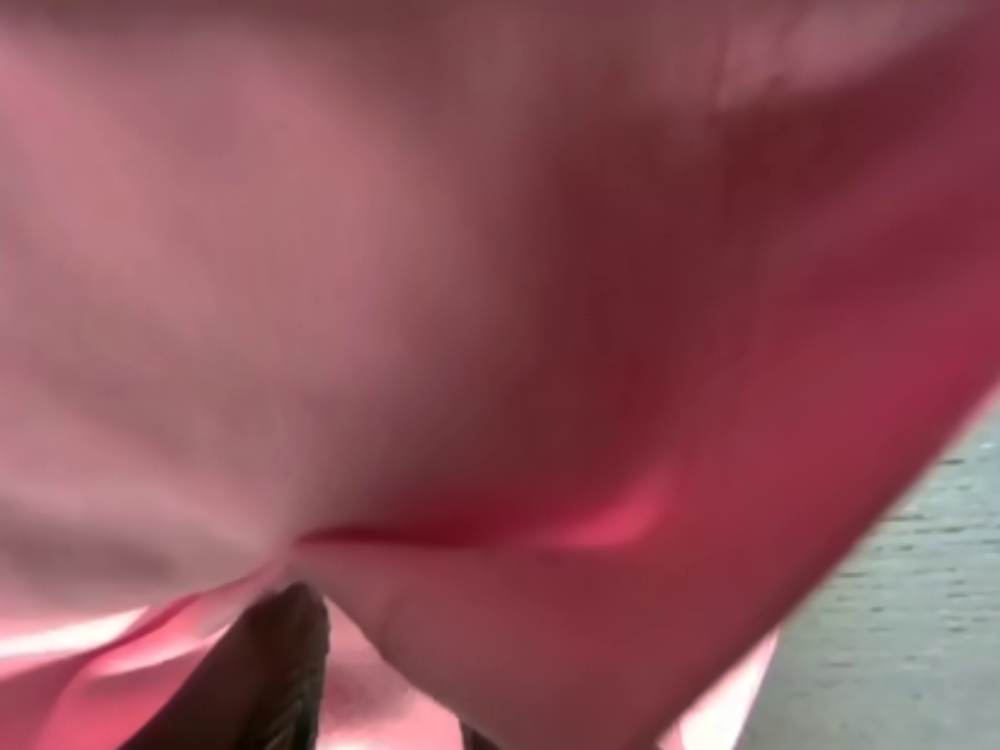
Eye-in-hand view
| shift to point the fingers at the pink fabric at (457, 287) | Right by 0.2 in, then up by 1.8 in. |
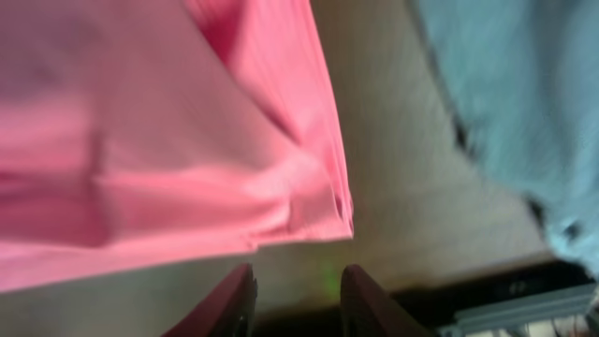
| shift to point the fingers at the pink fabric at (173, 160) | Left by 2.3 in, then up by 0.6 in. |
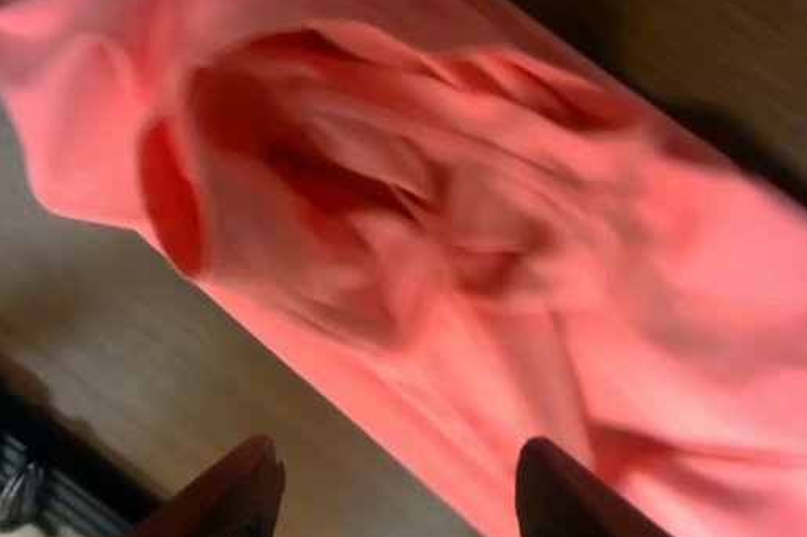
| shift to point the fingers at the pink fabric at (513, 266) | Right by 1.6 in, then up by 0.0 in. |
